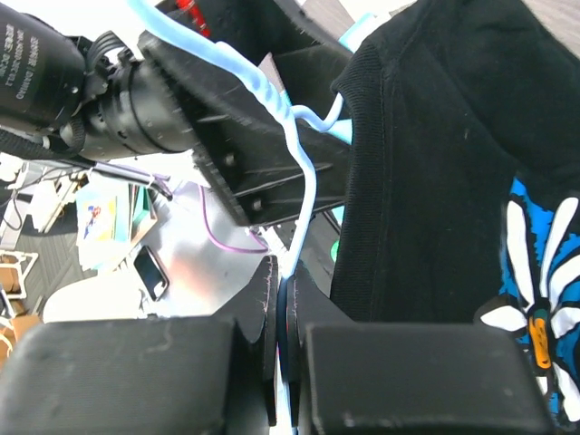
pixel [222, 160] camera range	16.3 cm.
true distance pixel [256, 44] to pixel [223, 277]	63.5 cm.
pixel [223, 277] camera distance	78.0 cm.
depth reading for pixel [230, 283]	76.5 cm.
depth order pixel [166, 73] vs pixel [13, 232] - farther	Pixel [13, 232].
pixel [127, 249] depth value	96.1 cm.
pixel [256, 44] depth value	20.4 cm.
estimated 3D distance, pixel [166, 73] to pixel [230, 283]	66.6 cm.
